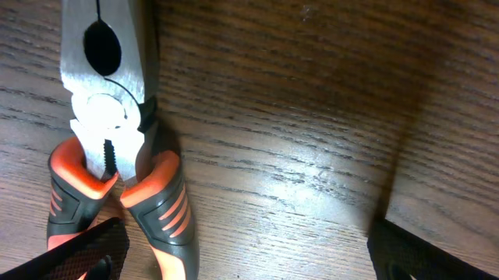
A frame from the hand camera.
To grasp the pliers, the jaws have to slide left.
